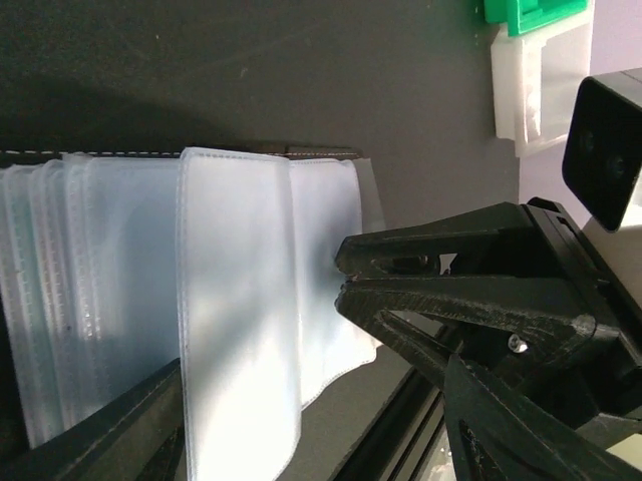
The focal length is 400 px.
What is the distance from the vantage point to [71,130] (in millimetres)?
87

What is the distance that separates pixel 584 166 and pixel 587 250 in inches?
1.41

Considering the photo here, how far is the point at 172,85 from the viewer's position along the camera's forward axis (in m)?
0.106

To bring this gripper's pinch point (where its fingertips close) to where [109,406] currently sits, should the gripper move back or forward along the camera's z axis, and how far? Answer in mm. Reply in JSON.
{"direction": "back", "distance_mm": 30}

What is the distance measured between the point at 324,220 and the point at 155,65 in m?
0.083

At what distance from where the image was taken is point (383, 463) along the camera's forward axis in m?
0.241

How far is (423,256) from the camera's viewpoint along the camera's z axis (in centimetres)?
16.5

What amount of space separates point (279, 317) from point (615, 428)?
0.115 metres

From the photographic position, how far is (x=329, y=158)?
16.8 centimetres

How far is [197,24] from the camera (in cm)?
11.1

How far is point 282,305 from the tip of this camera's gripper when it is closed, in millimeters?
31

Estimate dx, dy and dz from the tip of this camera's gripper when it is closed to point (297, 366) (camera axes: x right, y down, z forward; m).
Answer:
(-0.009, 0.010, 0.041)

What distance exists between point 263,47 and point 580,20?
353 mm

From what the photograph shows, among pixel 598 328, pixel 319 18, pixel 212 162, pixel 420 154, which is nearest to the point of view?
pixel 212 162

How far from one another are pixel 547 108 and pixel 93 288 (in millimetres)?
502

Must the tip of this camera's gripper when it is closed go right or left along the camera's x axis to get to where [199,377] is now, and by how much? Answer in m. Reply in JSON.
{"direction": "left", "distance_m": 0.029}

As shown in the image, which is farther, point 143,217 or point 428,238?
point 428,238

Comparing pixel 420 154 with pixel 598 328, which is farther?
pixel 420 154

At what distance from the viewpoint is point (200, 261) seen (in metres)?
0.092

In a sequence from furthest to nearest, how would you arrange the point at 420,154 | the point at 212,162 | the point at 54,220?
the point at 420,154 > the point at 212,162 > the point at 54,220

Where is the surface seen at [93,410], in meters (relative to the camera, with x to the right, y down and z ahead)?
(-0.049, 0.036, 0.084)

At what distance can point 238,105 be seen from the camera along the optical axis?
0.414 feet

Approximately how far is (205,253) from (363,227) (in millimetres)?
112

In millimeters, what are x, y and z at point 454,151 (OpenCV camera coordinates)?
(106, -73, 313)

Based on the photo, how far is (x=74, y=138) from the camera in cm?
8.7

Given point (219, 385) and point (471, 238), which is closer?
point (219, 385)

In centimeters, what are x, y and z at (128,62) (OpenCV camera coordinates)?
(-4.7, -4.5, 9.6)
